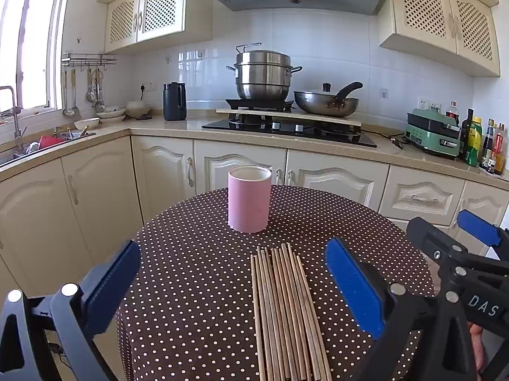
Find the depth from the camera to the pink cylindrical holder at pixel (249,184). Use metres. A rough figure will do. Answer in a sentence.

The pink cylindrical holder at pixel (249,184) lies at roughly 0.40m from the camera.

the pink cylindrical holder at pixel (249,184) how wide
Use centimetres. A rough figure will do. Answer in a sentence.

For the pink cylindrical holder at pixel (249,184), the width is 8cm.

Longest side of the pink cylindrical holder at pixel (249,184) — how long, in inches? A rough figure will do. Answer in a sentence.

Taking its longest dimension, the pink cylindrical holder at pixel (249,184) measures about 5in.

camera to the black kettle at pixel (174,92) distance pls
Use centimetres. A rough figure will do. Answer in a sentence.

Seen from the camera, the black kettle at pixel (174,92) lies at a depth of 124cm.

